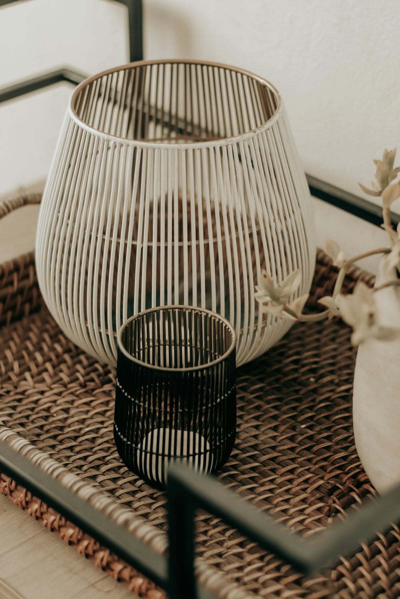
Tell me the width of the plant stem at 351,263 in the real world. [cm] Answer in JSON.
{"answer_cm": 0.4}
How wide should I open the fingers to get around the black wire lantern at 175,391 in cm? Answer in JSON.
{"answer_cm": 9.4}
So how far away from us is the black wire lantern at 175,391 in this picture in cm? Answer in JSON.
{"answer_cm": 83.0}
If I drew a straight line from the plant stem at 351,263 to the black wire lantern at 175,391, how long would it be in cm? Answer in JSON.
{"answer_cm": 16.4}
What's the overall length of the black wire lantern at 175,391 in cm? Answer in JSON.
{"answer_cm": 14.1}
